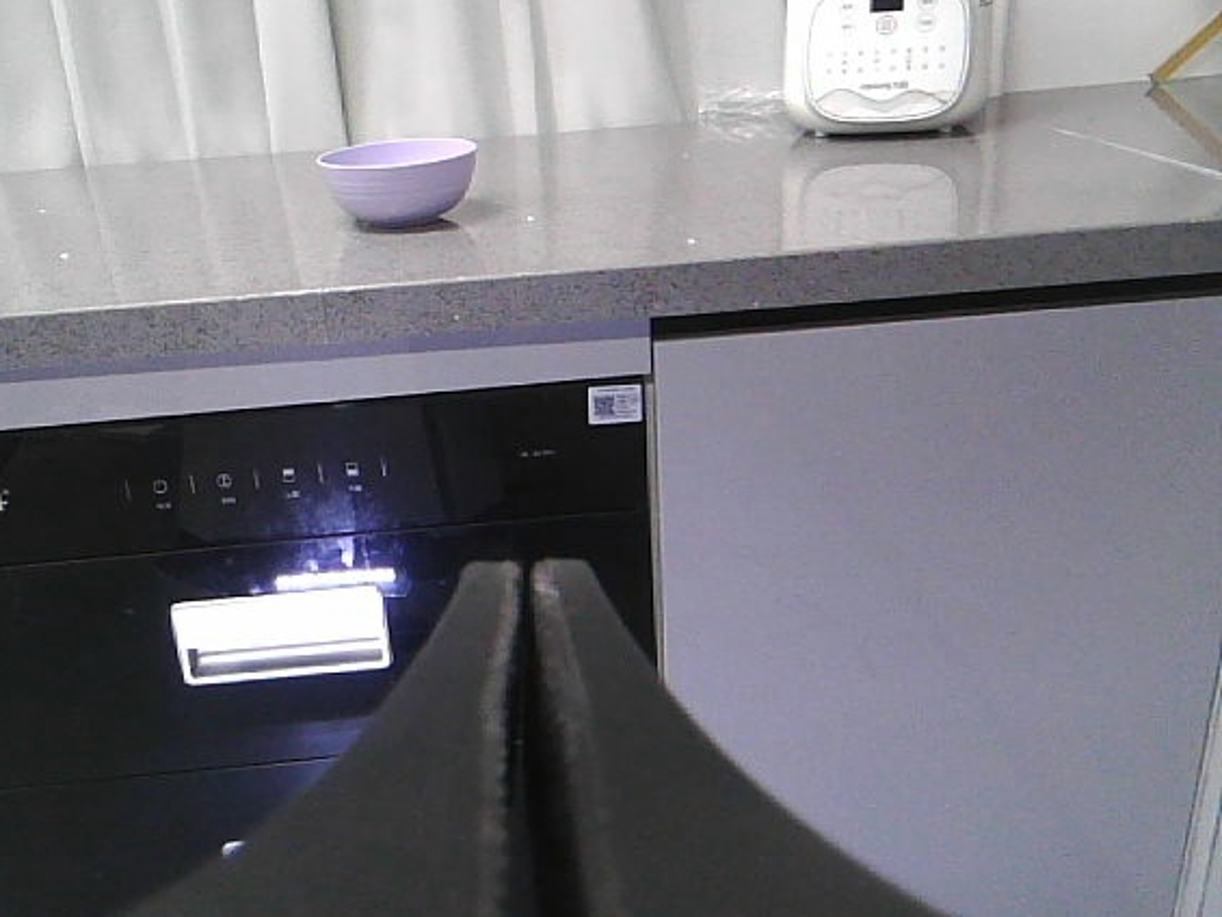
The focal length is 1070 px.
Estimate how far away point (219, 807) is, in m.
0.908
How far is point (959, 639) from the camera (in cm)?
86.9
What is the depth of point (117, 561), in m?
0.820
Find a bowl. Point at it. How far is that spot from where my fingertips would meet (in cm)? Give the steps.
Where the fingertips would meet: pixel (528, 642), depth ~ 12.0 cm
Bowl: pixel (392, 180), depth ~ 84.1 cm
Ahead = object depth - fingertip depth = 84.1 - 12.0 = 72.1 cm
Right of the fingertips ~ -10.6 cm
Down from the fingertips ~ -18.1 cm
Straight-line distance = sqrt(ahead**2 + right**2 + down**2) = sqrt(72.1**2 + (-10.6)**2 + (-18.1)**2) = 75.1 cm
